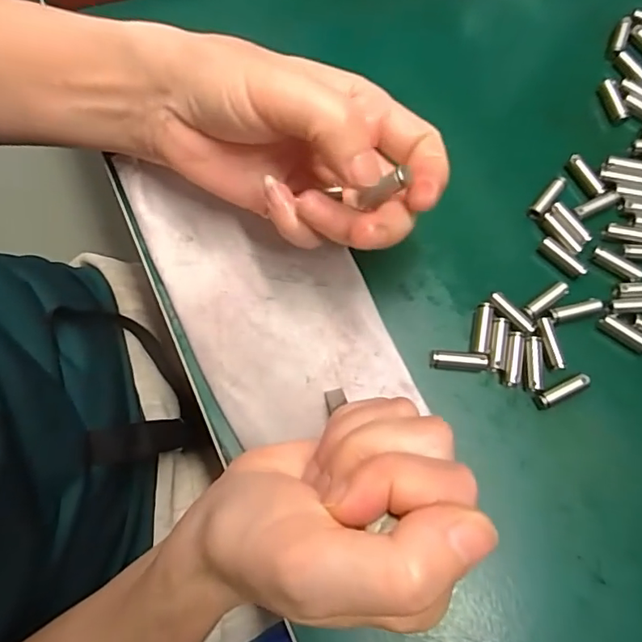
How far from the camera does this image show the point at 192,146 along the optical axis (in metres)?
0.213

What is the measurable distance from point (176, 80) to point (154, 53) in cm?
1.5

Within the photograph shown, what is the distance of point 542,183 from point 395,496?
1.622 feet

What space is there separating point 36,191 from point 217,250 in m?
0.971

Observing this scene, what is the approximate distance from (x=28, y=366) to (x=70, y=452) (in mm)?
60

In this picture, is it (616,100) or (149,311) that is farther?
(149,311)

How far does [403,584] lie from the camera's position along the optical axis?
11.8cm

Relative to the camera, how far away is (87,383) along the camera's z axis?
1.114ft

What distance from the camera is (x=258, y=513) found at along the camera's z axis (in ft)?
0.470

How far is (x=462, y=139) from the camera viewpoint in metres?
0.559

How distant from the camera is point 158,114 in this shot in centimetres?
21.2

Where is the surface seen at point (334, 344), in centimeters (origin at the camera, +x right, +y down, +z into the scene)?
(0.6, 1.2, 24.4)

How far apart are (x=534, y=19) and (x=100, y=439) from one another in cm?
50.0

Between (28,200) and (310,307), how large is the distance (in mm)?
1006

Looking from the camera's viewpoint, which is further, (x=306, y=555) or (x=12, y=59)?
(x=12, y=59)

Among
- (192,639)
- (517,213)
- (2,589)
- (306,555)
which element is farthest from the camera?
(517,213)

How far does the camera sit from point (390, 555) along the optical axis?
0.121m

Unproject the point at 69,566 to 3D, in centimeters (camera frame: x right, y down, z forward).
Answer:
(-14.1, 13.7, 28.2)

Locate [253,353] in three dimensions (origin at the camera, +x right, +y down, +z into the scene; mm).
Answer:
(-31, 15, 235)

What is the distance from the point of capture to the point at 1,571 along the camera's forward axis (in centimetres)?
21.6

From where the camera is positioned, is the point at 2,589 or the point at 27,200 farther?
the point at 27,200

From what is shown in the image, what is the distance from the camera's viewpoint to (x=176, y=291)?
0.805 feet

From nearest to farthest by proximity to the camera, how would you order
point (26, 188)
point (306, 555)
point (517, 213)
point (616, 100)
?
point (306, 555)
point (616, 100)
point (517, 213)
point (26, 188)
